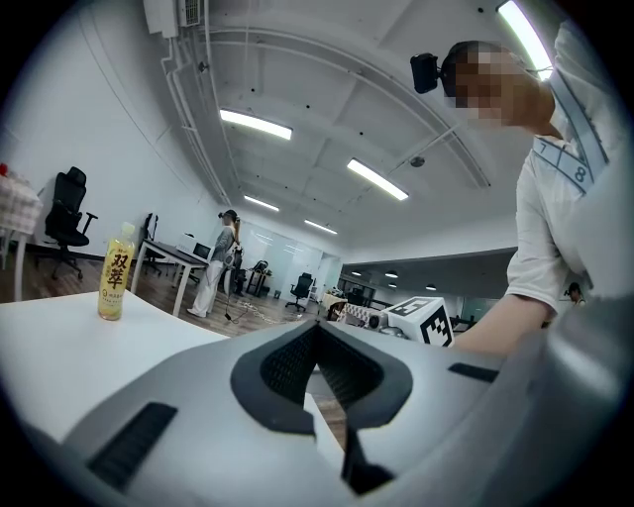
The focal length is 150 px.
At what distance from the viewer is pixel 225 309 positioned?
241.5cm

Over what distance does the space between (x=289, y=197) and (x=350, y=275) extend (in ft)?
12.886

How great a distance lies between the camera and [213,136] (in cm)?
270.1

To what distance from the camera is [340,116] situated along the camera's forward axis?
79.59 inches

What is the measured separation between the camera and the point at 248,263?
5217 mm

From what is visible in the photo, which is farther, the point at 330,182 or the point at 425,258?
the point at 330,182

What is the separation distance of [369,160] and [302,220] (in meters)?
3.566

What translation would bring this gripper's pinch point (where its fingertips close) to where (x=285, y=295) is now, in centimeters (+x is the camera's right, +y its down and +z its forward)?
(-113.7, 157.5, 519.8)

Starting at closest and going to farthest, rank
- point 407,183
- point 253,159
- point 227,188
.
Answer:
1. point 407,183
2. point 253,159
3. point 227,188

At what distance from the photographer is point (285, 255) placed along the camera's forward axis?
5.533m

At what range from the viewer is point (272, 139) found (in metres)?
2.882

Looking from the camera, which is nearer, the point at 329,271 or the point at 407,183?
the point at 407,183

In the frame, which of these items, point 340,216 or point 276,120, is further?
point 340,216

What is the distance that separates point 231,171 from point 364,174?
438.6cm

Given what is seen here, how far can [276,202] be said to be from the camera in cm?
579.8

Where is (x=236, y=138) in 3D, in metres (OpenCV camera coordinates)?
(-2.040, -2.883, 3.003)

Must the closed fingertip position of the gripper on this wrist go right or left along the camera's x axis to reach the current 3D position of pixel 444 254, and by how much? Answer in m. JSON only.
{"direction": "right", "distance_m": 2.606}

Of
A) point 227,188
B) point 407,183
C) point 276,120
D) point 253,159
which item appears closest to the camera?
point 276,120

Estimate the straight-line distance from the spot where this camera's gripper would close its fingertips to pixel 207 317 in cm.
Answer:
253.7

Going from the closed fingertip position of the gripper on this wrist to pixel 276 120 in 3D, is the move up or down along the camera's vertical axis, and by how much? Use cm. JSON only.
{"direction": "up", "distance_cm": 265.3}

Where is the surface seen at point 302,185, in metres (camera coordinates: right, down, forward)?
(-0.436, -2.057, 4.452)

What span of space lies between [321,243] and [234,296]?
3.663 metres

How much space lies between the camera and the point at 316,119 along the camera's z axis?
219.0 cm

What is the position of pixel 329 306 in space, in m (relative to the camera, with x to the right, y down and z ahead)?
(0.423, 1.836, 4.787)

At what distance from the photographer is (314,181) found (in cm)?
409.6

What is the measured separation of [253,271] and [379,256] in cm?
397.3

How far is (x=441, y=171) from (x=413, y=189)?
0.814 meters
